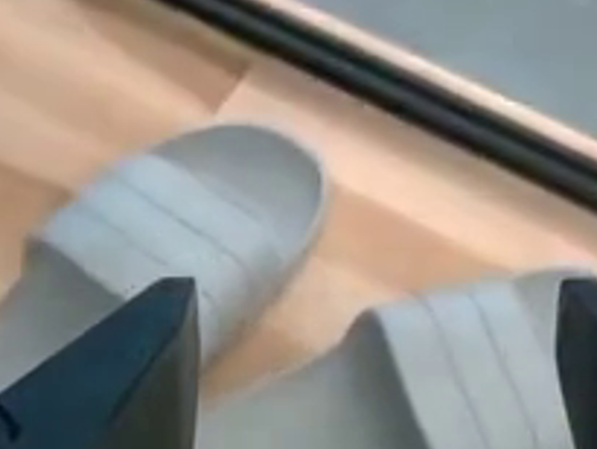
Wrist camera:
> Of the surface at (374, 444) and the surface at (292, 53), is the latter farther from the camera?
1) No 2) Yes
2
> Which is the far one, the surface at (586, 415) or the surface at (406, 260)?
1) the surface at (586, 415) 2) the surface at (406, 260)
2
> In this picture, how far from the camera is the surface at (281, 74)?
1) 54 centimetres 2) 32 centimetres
1
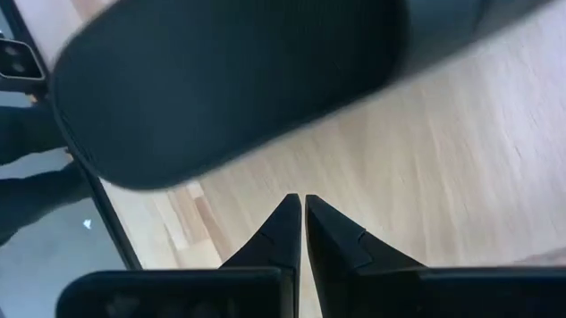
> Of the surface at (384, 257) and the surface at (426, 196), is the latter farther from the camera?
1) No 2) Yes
2
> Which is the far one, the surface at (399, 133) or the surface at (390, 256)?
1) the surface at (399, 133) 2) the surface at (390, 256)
1
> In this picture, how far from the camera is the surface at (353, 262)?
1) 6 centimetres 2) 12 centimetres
1
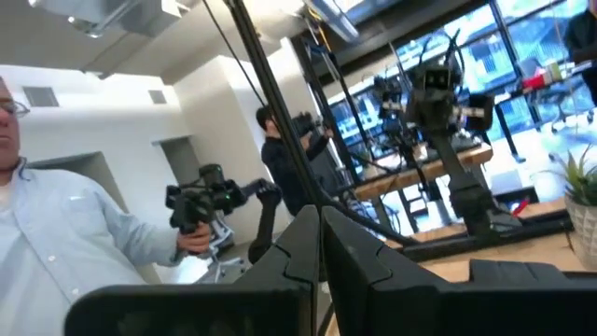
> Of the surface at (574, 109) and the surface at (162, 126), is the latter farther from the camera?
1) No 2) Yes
2
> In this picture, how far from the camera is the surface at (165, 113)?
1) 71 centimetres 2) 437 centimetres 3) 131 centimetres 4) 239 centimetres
2
